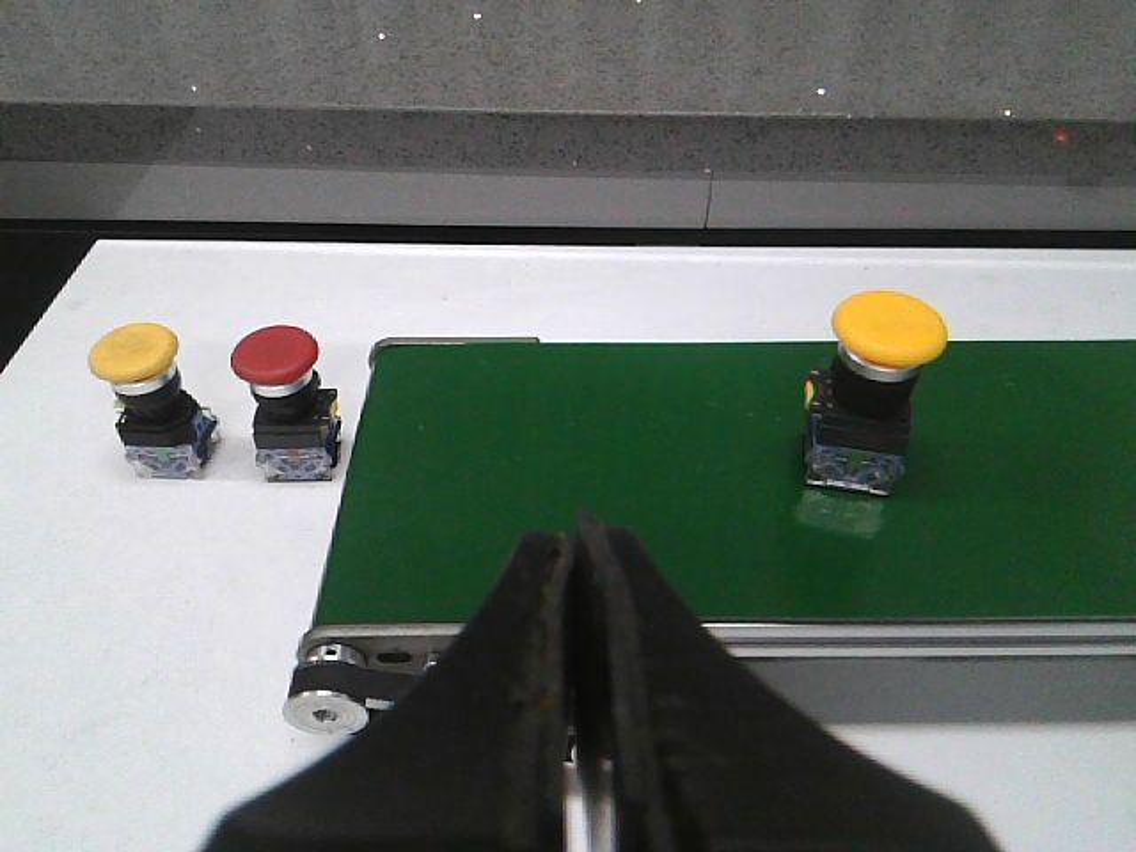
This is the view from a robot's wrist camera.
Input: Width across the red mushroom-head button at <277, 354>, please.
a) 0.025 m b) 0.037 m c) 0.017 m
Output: b
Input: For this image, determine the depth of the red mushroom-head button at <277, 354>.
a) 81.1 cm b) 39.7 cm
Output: b
